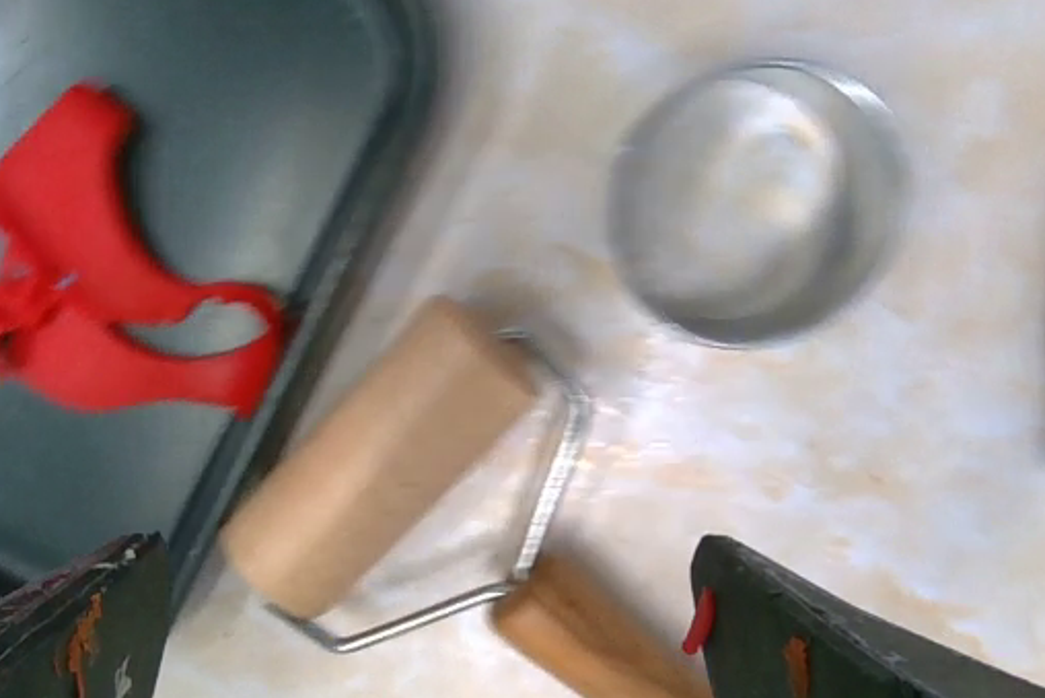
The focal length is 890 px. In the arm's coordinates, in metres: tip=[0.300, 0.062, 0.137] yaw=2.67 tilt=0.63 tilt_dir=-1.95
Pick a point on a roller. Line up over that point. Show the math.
Roller: at (445, 392)
Going straight down, the gripper lands at: (452, 429)
Error right in the image: about -0.002 m
Error up in the image: about 0.010 m
Image right, in the arm's axes = (cos(yaw), sin(yaw)) = (cos(2.67), sin(2.67)) = (-0.891, 0.454)
Image up, in the arm's axes = (-sin(yaw), cos(yaw)) = (-0.454, -0.891)
Move = error right * image right + error up * image up = -0.002 * (-0.891, 0.454) + 0.010 * (-0.454, -0.891) = (-0.003, -0.010) m
Goal = tip + move = (0.300, 0.062) + (-0.003, -0.010) = (0.297, 0.052) m
Distance to move = sqrt((-0.003)^2 + (-0.010)^2) = 0.010 m
Lined up before moving (within 0.02 m)? 0.010 < 0.02, so yes
